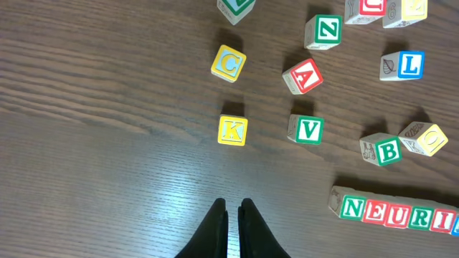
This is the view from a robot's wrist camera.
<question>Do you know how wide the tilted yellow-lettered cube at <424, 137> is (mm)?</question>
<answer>Width-wise, the tilted yellow-lettered cube at <424, 137> comes in at 43 millimeters.</answer>
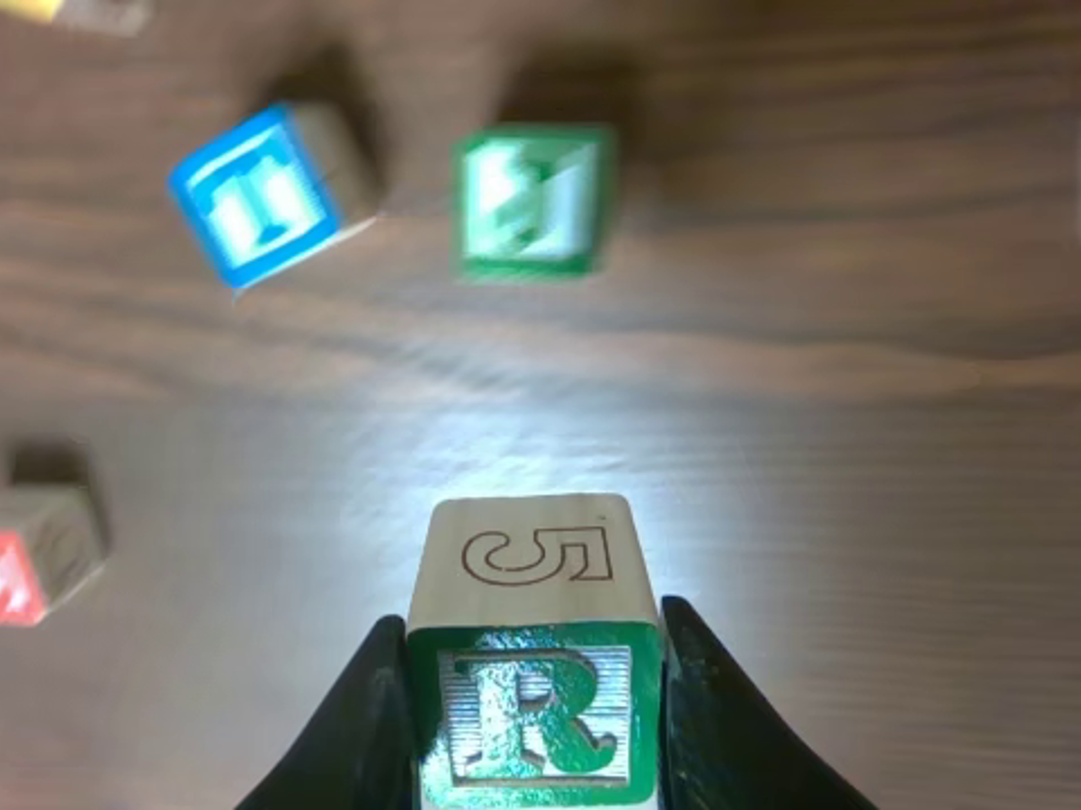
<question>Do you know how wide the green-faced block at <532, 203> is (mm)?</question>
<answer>Width-wise, the green-faced block at <532, 203> comes in at 33 millimeters.</answer>
